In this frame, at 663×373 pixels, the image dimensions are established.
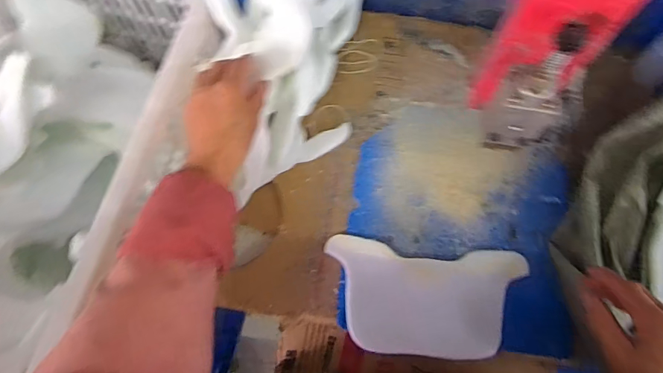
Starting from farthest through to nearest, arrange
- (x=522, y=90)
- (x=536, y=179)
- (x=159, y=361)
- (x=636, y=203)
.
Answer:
(x=536, y=179) > (x=636, y=203) > (x=159, y=361) > (x=522, y=90)

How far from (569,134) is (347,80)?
13.45 inches

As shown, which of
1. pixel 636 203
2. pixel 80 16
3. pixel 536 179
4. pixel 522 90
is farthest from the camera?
pixel 80 16

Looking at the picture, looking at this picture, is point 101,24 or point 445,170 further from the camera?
point 101,24

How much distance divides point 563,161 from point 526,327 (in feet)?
0.814

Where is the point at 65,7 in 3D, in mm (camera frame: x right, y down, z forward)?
(-478, -325, 781)

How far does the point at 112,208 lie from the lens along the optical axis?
489 mm

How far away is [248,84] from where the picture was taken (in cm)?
48.2

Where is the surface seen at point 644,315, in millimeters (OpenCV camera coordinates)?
(272, 112, 362)

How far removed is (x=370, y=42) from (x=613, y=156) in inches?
14.96

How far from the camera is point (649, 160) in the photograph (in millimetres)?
493

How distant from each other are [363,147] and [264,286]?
0.768 ft

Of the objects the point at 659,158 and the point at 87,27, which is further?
the point at 87,27

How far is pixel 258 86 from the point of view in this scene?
50.0 centimetres

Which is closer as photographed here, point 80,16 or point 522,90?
point 522,90

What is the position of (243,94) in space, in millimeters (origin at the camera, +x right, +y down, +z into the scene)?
(-96, -102, 469)

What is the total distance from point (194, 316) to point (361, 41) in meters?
0.484

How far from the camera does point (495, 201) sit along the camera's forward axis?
580 mm

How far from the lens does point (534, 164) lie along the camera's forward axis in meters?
0.598

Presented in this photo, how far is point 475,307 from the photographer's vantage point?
1.710ft

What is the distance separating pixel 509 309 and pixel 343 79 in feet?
1.377

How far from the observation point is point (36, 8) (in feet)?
2.480

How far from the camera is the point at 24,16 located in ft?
2.457
